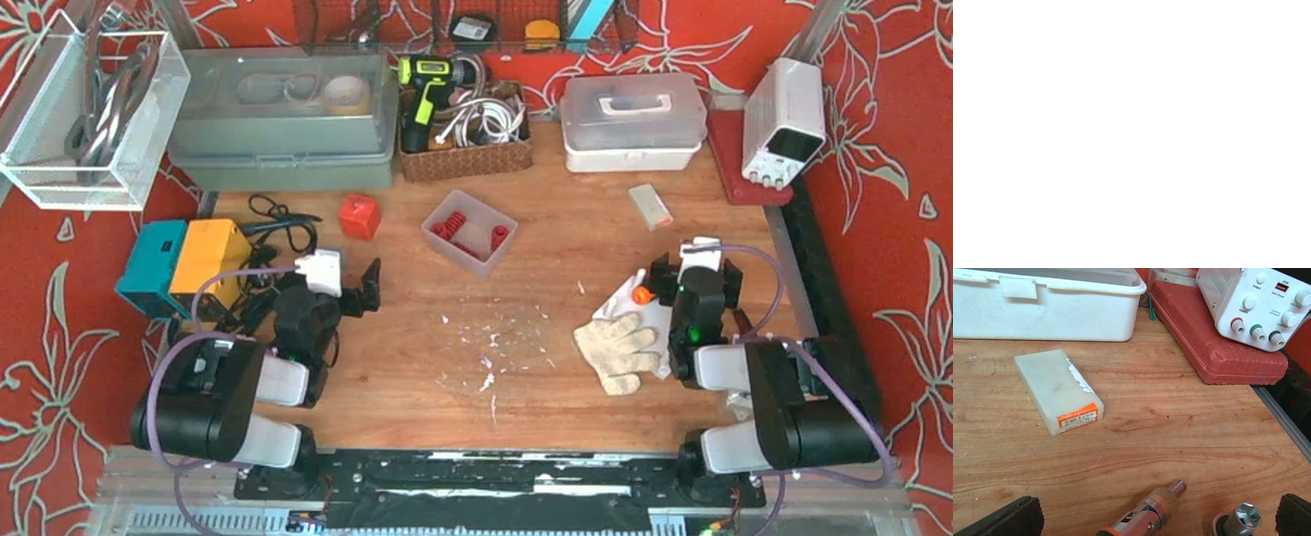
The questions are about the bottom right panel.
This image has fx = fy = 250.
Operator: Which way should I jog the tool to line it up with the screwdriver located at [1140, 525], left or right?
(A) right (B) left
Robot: B
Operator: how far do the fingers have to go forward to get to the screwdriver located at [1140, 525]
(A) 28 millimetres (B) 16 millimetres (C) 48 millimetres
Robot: A
